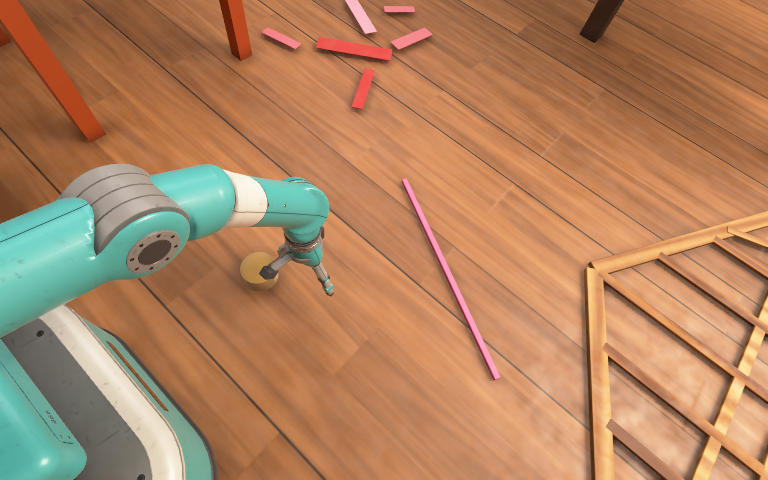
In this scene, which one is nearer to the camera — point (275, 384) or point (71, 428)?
point (71, 428)

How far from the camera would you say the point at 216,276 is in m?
0.87

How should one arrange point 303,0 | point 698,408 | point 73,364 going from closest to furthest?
1. point 73,364
2. point 698,408
3. point 303,0

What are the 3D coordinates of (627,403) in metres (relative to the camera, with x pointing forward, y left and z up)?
(0.834, -0.481, -0.323)

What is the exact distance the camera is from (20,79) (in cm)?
106.4

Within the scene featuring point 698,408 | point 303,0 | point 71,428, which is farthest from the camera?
point 303,0

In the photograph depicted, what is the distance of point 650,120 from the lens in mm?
1247

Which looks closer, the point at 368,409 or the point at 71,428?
the point at 71,428

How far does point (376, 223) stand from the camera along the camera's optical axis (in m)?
0.97

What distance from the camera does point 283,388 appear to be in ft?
2.55

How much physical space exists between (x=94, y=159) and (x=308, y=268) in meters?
0.57

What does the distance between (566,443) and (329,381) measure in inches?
17.97

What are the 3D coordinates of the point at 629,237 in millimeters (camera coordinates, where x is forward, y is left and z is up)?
(1031, -600, 6)

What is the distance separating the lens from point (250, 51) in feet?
3.89

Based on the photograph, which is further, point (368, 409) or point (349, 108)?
point (349, 108)

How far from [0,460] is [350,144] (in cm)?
86.5

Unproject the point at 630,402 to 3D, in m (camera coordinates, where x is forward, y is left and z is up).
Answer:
(0.835, -0.488, -0.322)

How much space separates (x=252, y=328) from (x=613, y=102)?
1199 mm

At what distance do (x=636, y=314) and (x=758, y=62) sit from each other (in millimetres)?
1187

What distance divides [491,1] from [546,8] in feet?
0.65

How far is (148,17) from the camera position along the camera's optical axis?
4.028ft

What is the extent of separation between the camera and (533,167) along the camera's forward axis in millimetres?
1108

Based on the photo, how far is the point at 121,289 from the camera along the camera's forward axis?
83.5cm
